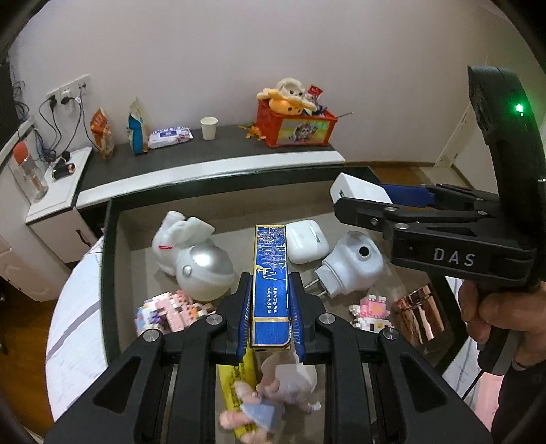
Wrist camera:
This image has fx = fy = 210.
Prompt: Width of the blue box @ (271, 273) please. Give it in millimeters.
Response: Roughly 17 mm

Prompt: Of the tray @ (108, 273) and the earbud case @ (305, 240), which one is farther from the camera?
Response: The earbud case

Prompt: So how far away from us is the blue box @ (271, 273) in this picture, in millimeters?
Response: Roughly 107 mm

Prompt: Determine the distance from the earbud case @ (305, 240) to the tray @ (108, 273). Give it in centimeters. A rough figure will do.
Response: Roughly 17 cm

